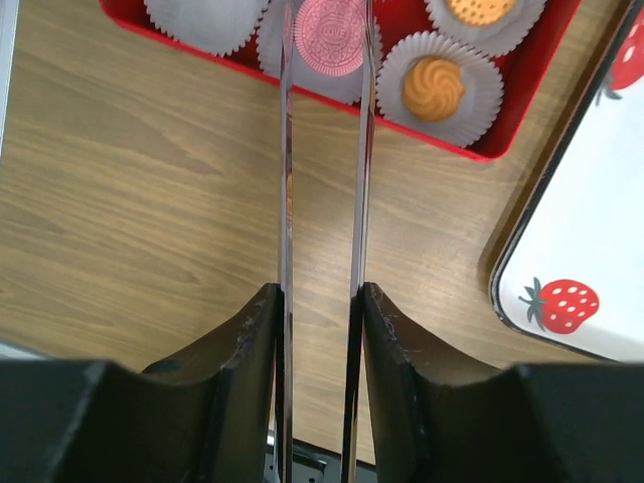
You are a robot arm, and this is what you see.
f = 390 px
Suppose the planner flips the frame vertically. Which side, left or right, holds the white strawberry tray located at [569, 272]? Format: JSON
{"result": "right"}

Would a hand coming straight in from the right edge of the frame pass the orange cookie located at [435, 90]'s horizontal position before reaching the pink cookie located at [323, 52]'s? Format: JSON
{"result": "yes"}

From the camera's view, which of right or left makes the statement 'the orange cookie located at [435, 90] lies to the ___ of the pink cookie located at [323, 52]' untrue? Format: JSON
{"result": "left"}

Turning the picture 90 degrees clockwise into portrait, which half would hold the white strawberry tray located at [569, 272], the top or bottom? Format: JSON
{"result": "bottom"}

